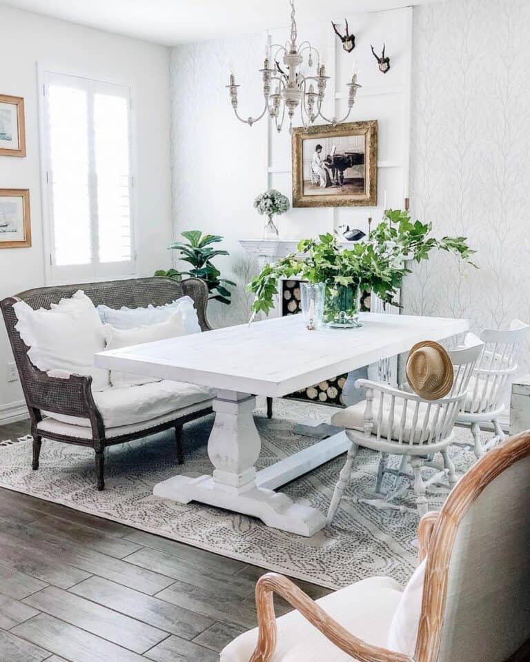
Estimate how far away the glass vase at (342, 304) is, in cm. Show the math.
Opposite edges: (341, 285), (341, 328)
Physical size ≈ 23.5 cm
Size in pixels = 328 - 285 = 43 px
Focal length ≈ 720 px
Depth = focal length · physical size / size in pixels = 720 · 23.5 / 43 = 393.5 cm
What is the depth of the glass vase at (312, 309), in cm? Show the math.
Opposite edges: (311, 283), (311, 330)
Physical size ≈ 25.5 cm
Size in pixels = 330 - 283 = 47 px
Depth = focal length · physical size / size in pixels = 720 · 25.5 / 47 = 390.6 cm
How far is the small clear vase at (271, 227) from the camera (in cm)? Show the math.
Opposite edges: (271, 216), (271, 238)
Physical size ≈ 17.3 cm
Size in pixels = 238 - 216 = 22 px
Depth = focal length · physical size / size in pixels = 720 · 17.3 / 22 = 566.2 cm
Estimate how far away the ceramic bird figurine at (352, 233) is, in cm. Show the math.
Opposite edges: (343, 232), (364, 237)
Physical size ≈ 15.4 cm
Size in pixels = √((364 - 343)² + (237 - 232)²) = 22 px
Depth = focal length · physical size / size in pixels = 720 · 15.4 / 22 = 504.0 cm
